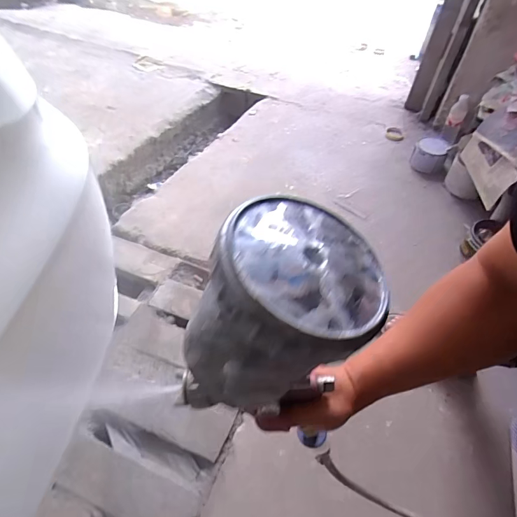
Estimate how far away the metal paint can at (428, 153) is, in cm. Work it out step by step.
Edges: (437, 137), (422, 173)
Real span ≈ 16.1 cm
Span in pixels = √((437 - 422)² + (173 - 137)²) = 39 px
Focal length ≈ 370 px
Distance from the camera = focal length × real span / span in pixels = 370 × 16.1 / 39 = 152.7 cm
